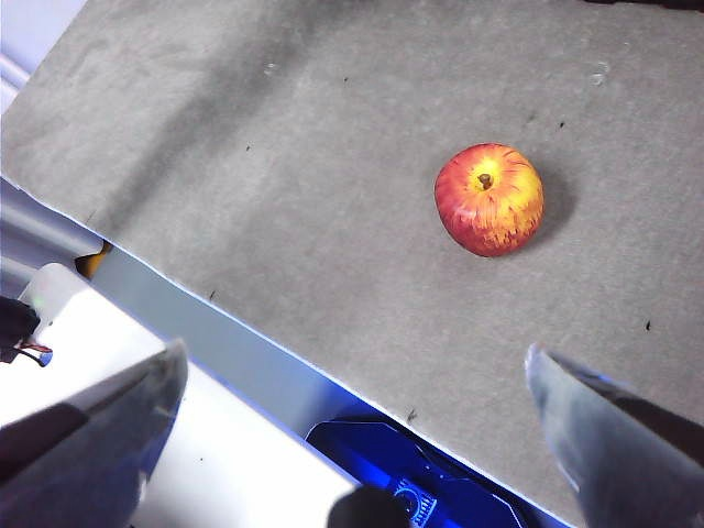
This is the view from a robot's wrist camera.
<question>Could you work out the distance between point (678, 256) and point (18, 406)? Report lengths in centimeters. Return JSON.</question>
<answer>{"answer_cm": 59.2}</answer>
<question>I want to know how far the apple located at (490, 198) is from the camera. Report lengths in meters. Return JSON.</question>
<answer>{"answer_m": 0.312}</answer>
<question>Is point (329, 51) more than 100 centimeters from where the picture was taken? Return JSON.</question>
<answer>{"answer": false}</answer>
